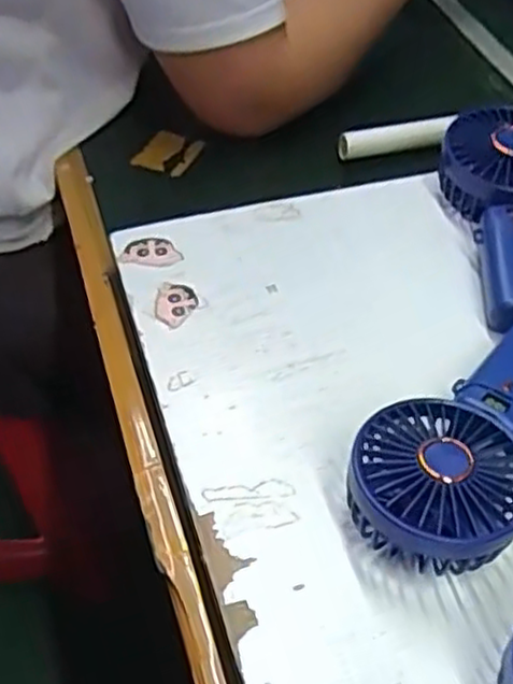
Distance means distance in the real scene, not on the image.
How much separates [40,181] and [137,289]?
8.34 inches

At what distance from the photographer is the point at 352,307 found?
19.56 inches

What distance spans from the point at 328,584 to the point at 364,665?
0.042 meters

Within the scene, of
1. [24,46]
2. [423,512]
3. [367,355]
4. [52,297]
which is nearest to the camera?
[423,512]

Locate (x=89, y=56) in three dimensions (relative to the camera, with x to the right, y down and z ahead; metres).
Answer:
(-0.133, -0.225, 0.662)

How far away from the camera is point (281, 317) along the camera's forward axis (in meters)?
0.488

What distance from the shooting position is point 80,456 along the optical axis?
929 mm

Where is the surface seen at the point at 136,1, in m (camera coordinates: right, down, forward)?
(-0.087, -0.244, 0.606)

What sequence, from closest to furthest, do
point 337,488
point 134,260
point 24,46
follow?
1. point 337,488
2. point 134,260
3. point 24,46

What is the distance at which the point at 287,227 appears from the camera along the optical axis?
1.820ft

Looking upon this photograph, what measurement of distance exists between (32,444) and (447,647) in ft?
2.226

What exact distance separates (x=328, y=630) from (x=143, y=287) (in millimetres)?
253

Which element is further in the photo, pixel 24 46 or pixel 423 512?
pixel 24 46

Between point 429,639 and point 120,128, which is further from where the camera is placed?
point 120,128

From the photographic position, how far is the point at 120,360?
1.791ft

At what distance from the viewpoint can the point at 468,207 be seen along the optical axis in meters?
0.552

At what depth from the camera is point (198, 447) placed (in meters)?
0.416

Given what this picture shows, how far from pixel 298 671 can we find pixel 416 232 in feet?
1.072

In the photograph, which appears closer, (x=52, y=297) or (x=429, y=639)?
(x=429, y=639)

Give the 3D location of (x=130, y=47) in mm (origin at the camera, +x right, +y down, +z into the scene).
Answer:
(-102, -235, 672)

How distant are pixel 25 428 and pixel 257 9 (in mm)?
526

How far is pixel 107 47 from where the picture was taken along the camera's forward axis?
663mm

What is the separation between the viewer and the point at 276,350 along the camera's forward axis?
18.47 inches
